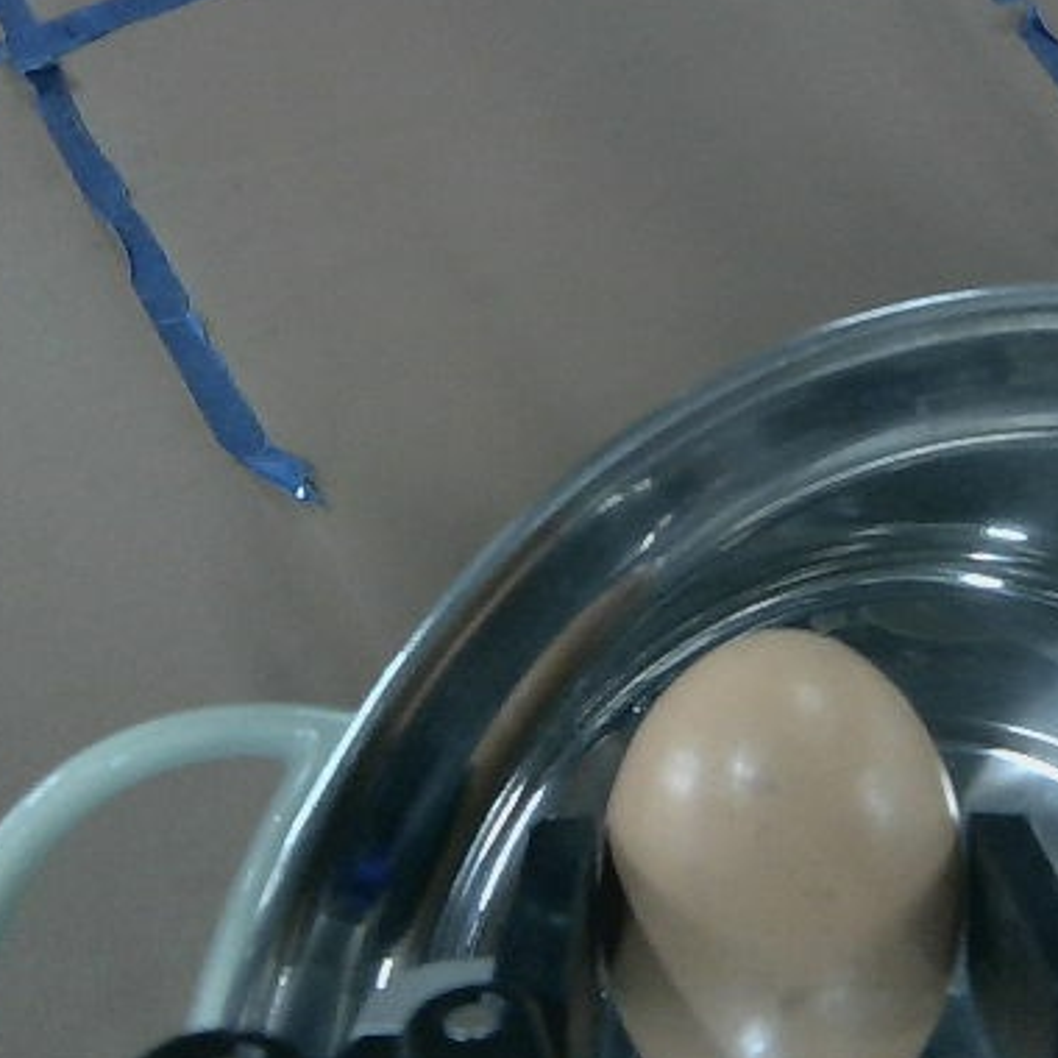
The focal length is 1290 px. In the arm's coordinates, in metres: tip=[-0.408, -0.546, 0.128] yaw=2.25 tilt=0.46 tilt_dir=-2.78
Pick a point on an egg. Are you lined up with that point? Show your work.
Egg: at (786, 847)
Where the gripper would land: (778, 895)
Offset right in the picture ~ -0.005 m
Offset up in the picture ~ 0.005 m
Picture right, in the arm's axes = (cos(yaw), sin(yaw)) = (cos(2.25), sin(2.25)) = (-0.628, 0.778)
Picture up, in the arm's axes = (-sin(yaw), cos(yaw)) = (-0.778, -0.628)
Move = offset right * picture right + offset up * picture up = -0.005 * (-0.628, 0.778) + 0.005 * (-0.778, -0.628) = (-0.001, -0.007) m
New position = tip + move = (-0.408, -0.546) + (-0.001, -0.007) = (-0.409, -0.553) m
Distance to move = sqrt((-0.001)**2 + (-0.007)**2) = 0.007 m
Lined up (within 0.02 m)? 0.007 < 0.02, so yes
